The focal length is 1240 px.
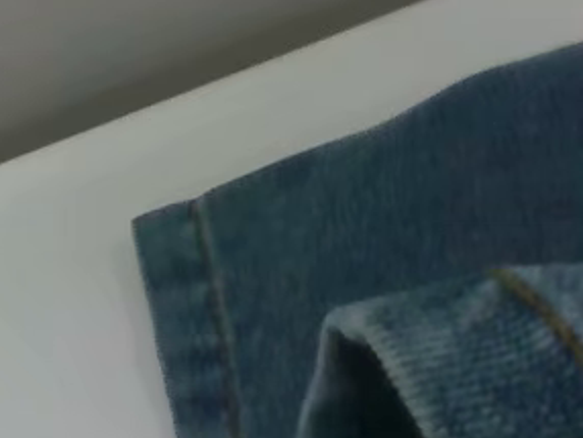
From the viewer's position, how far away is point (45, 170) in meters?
0.317

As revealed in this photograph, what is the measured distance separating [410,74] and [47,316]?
111mm

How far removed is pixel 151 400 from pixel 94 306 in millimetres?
29

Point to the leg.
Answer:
(490, 359)

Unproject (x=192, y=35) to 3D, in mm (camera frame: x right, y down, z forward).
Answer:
(-30, -56, 380)

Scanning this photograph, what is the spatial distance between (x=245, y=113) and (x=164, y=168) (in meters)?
0.026

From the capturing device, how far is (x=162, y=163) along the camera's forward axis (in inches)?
12.47

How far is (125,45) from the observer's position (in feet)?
1.240

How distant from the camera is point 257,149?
31.8 centimetres

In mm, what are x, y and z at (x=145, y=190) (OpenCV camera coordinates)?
(-37, -7, 314)

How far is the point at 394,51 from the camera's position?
0.329 metres

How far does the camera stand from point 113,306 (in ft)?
0.985

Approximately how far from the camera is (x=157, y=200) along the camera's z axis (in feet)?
1.025

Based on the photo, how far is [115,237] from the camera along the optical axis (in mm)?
308
